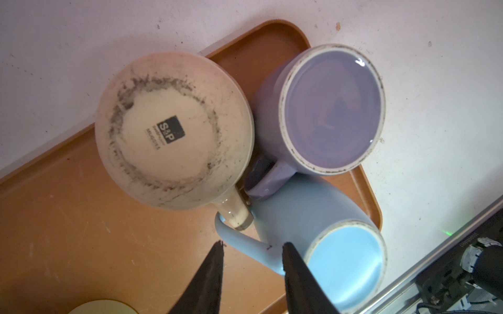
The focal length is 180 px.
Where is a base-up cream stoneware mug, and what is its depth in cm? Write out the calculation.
Pixel: (173, 125)
Edge pixels: (163, 207), (204, 57)
Apparent size = √((204 − 163)² + (207 − 57)²) = 156 px
True size ≈ 8.3 cm
Distance = focal length × true size / apparent size = 180 × 8.3 / 156 = 9.6 cm
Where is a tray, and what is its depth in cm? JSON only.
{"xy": [88, 245], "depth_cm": 17.0}
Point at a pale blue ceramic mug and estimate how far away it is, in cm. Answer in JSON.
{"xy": [310, 216], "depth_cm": 10.8}
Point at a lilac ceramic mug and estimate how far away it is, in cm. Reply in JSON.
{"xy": [318, 109], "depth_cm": 10.7}
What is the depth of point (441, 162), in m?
0.24
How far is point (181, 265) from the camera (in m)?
0.19
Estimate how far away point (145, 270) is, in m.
0.18
